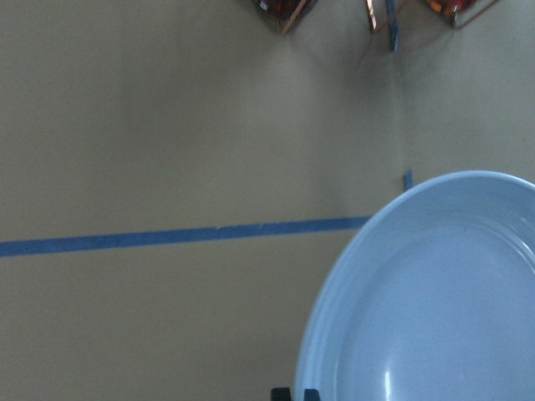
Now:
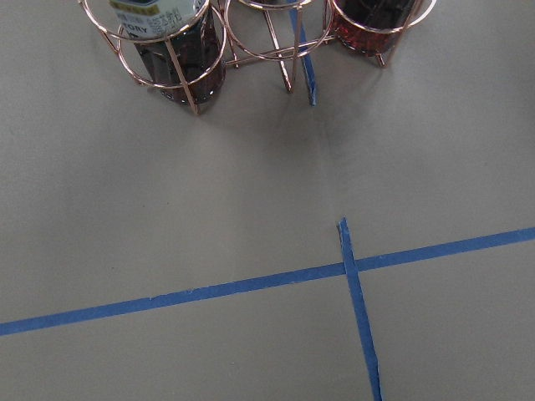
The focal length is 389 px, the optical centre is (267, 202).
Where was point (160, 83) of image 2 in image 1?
out of view
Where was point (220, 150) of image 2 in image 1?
[299, 79]
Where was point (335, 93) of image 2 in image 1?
[413, 43]
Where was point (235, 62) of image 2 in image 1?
out of view
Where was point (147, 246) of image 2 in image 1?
[215, 170]
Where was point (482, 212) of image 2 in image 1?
hidden
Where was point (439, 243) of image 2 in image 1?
hidden
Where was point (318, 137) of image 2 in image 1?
[395, 85]
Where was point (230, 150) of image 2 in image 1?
[309, 81]
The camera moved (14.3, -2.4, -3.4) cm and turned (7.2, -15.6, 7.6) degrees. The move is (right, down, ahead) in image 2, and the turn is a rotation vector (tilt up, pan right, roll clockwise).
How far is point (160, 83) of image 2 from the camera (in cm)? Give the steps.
Match in image 1: out of view, so can't triangulate
Depth by eye ~ 31.6 cm
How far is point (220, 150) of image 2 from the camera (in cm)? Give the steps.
Match in image 1: (299, 79)
Lens distortion: small
Without the rotation = (299, 79) rotated by (-7.2, 15.6, -7.6) degrees = (394, 116)
Disparity in x = 394 - 220 = 174 px
Pixels from centre = 394 - 267 = 127 px
Depth = (focal length * move right - pixels from centre * move ahead) / disparity = (389 * 14.3 - 127 * (-3.4)) / 174 = (5562.7 - (-431.8)) / 174 = 5994.5 / 174 = 34.5 cm
